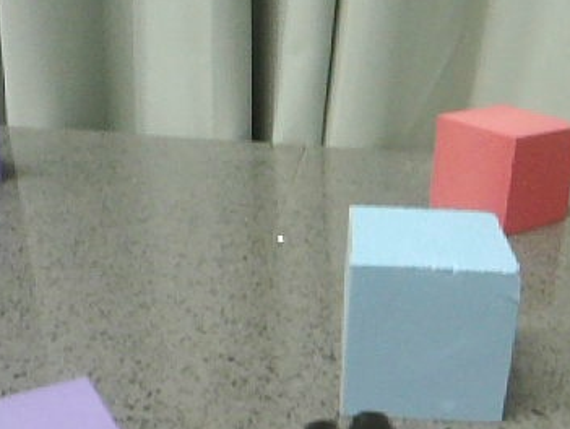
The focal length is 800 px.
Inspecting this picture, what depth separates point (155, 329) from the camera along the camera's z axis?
349mm

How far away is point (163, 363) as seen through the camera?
1.058ft

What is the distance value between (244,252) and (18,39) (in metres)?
0.320

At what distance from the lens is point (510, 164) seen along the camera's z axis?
44.4cm

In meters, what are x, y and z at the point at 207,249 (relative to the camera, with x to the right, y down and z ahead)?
(-0.042, 0.019, 0.433)

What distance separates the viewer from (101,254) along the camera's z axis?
42.4cm

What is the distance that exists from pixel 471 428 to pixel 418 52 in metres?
0.395

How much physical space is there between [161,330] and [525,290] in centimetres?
18.0

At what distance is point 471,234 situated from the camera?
0.971 feet

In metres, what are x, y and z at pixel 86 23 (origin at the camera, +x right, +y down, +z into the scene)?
(-0.156, -0.150, 0.659)

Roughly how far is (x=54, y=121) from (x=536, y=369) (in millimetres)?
471

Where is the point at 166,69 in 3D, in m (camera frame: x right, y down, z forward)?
(-0.092, -0.113, 0.644)

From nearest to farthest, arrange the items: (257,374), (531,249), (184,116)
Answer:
(257,374) < (531,249) < (184,116)

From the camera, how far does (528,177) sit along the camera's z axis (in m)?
0.455

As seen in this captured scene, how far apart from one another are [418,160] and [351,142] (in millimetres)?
59

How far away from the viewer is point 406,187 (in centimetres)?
54.1

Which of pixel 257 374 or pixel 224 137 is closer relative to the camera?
pixel 257 374

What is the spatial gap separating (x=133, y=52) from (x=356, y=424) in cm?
58.4

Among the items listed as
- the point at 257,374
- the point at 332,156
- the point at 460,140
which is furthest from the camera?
the point at 332,156

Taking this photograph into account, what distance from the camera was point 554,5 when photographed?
0.603 meters

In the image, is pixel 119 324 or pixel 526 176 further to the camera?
pixel 526 176

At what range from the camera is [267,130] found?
0.670m

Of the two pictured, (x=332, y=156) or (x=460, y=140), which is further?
(x=332, y=156)
